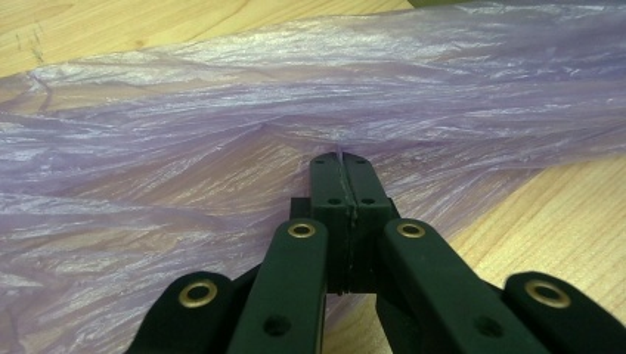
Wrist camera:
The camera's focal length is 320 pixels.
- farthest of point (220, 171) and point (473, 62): point (473, 62)
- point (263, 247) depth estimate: 9.9 centimetres
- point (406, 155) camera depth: 11.8 centimetres
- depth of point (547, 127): 11.9 centimetres
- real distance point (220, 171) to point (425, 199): 7.1 centimetres
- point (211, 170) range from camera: 11.4 centimetres
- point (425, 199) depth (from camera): 10.3 centimetres
